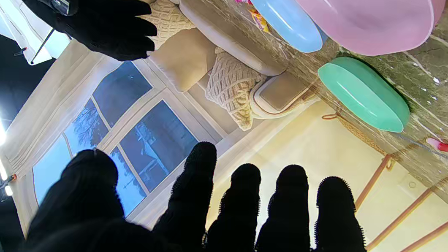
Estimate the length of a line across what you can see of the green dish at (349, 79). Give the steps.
Actual size ≈ 12.2 cm
Opposite edges: (331, 61), (403, 129)
Apparent size = sqrt((403 - 331)^2 + (129 - 61)^2) = 99 px
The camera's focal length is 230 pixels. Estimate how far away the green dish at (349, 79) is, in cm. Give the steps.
Depth = focal length * actual size / apparent size = 230 * 12.2 / 99 = 28.3 cm
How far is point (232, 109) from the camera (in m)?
0.653
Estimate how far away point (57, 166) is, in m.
0.859
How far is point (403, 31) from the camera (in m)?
0.167
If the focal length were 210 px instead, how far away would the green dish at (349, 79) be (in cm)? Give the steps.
Depth = focal length * actual size / apparent size = 210 * 12.2 / 99 = 25.9 cm
